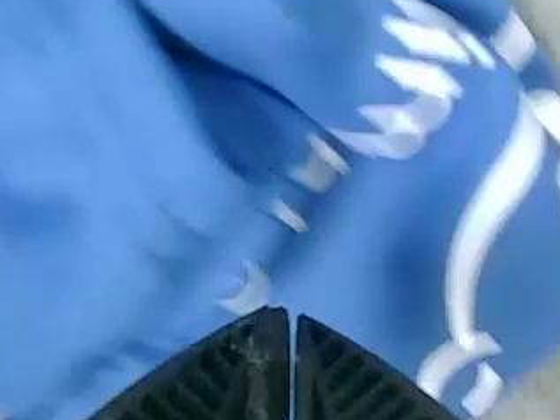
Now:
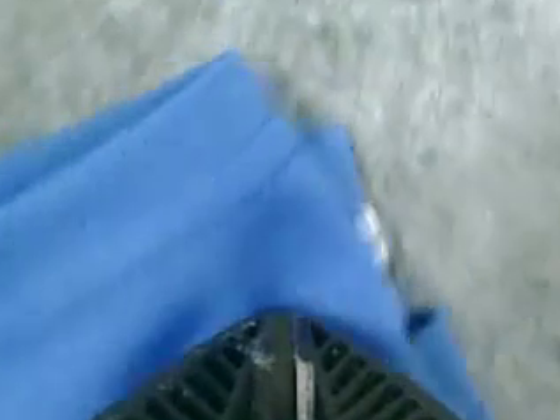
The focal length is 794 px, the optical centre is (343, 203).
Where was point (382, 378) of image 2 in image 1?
on the gripper
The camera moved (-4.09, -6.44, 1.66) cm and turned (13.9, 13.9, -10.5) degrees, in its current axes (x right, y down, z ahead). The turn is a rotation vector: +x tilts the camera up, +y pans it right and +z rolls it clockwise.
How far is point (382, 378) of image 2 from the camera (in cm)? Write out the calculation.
In image 1: it moves with the camera, so can't triangulate
Depth ≈ 11.4 cm
